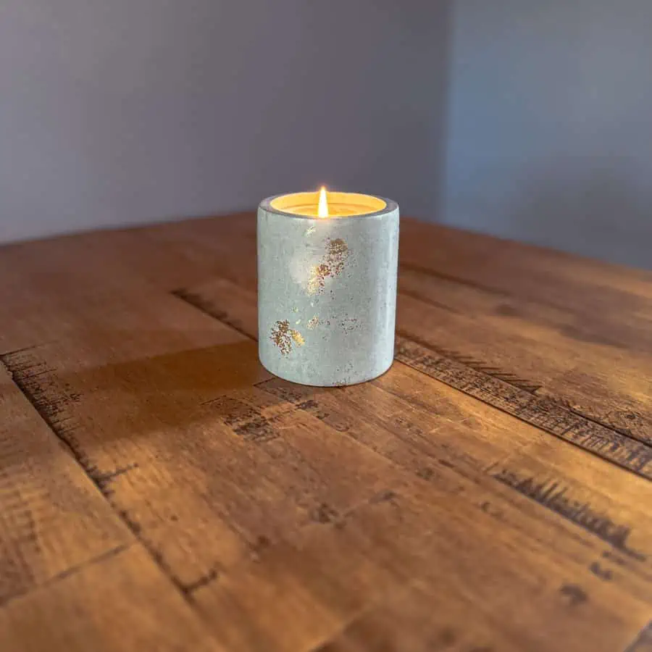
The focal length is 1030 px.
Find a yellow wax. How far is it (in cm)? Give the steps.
Position in the image: (335, 204)
Edges: (271, 204), (385, 204)
Size in pixels = 385 − 271 = 114 px
Physical size ≈ 6.8 cm
Distance = focal length × physical size / size in pixels = 1030 × 6.8 / 114 = 61.4 cm
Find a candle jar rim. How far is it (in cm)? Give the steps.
Position in the image: (371, 214)
Edges: (259, 205), (397, 206)
Size in pixels = √((397 − 259)² + (206 − 205)²) = 138 px
Physical size ≈ 7.7 cm
Distance = focal length × physical size / size in pixels = 1030 × 7.7 / 138 = 57.5 cm
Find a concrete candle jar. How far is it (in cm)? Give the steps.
Position in the image: (327, 287)
Edges: (326, 385), (327, 193)
Size in pixels = √((327 − 326)² + (385 − 193)²) = 192 px
Physical size ≈ 10.6 cm
Distance = focal length × physical size / size in pixels = 1030 × 10.6 / 192 = 56.9 cm
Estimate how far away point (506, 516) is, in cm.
46.8
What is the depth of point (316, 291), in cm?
55.9
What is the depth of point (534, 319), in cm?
68.7
